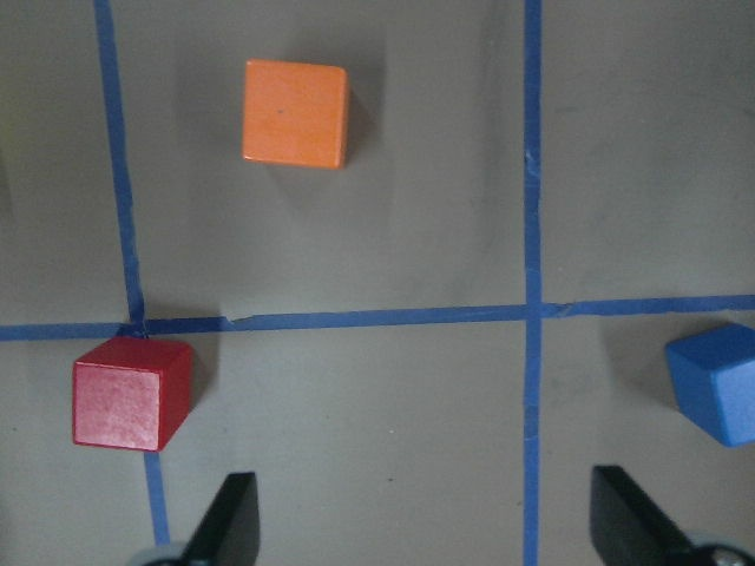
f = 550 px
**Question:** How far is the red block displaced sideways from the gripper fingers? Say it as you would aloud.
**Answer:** Left by fifteen centimetres

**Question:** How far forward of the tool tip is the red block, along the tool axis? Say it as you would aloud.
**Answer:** Thirteen centimetres

